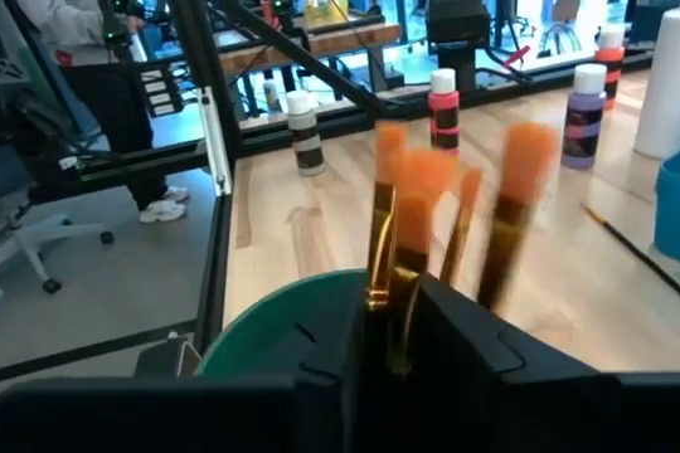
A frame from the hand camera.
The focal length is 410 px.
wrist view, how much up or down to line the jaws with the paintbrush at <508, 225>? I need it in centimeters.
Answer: Moving 2.0 cm up aligns it.
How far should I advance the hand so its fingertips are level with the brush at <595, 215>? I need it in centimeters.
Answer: 23.7 cm from the fingertips.
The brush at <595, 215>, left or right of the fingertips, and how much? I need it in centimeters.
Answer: Probably 19.5 cm right.
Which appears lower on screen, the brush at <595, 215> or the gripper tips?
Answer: In the image, the gripper tips appear lower than the brush at <595, 215>.
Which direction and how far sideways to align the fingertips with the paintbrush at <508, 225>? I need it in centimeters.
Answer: Around 2.7 cm right.
